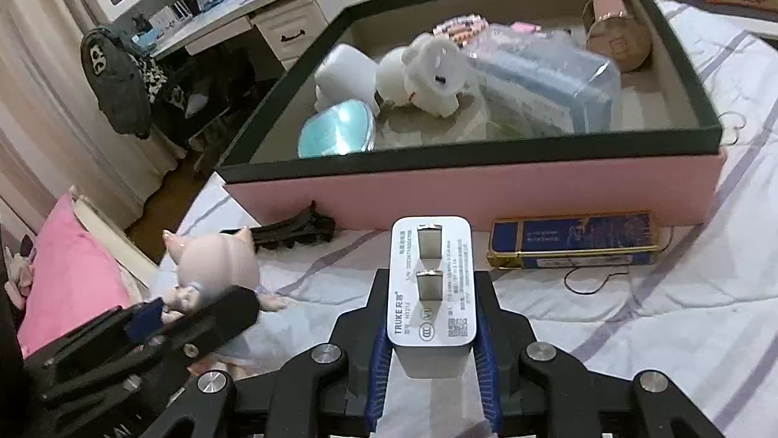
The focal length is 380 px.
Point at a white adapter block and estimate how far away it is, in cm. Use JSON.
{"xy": [431, 325], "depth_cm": 9.2}
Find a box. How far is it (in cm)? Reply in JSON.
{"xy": [660, 161], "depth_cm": 12.9}
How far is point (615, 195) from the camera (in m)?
0.15
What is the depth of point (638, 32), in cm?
20.5
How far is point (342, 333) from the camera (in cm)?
8.8
